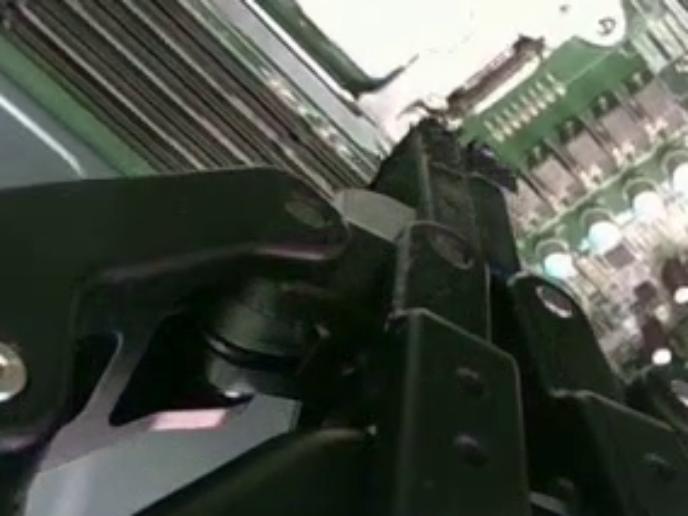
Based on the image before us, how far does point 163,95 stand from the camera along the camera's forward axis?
0.789 ft

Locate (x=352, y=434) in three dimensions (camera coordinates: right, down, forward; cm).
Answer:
(0.1, 1.6, 8.8)

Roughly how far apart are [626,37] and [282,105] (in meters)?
0.086

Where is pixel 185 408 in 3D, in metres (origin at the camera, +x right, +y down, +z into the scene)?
(-0.017, 0.016, 0.106)

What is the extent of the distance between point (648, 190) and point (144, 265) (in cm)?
18.5

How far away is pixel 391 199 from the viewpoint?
0.135 metres

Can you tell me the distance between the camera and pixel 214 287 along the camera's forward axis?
0.103 meters

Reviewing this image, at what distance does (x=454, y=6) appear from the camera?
0.717 ft

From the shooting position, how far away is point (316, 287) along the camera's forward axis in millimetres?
109

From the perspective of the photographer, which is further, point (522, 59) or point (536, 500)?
point (522, 59)

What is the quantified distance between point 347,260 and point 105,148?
0.151 meters

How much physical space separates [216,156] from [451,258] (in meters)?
0.140

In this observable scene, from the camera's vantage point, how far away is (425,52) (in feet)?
0.740

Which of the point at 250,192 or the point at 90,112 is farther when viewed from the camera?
the point at 90,112

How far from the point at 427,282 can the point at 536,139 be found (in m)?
0.144

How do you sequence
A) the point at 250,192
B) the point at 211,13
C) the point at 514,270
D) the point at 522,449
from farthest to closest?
1. the point at 211,13
2. the point at 514,270
3. the point at 250,192
4. the point at 522,449

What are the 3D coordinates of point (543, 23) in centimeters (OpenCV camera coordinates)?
(4.7, -5.5, 22.3)

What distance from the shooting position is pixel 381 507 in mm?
75

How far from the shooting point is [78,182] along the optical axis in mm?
95

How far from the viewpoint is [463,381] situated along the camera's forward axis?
3.63 inches

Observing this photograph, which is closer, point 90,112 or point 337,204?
point 337,204

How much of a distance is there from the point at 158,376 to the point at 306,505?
1.32 inches

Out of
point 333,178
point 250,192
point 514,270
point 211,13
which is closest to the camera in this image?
point 250,192
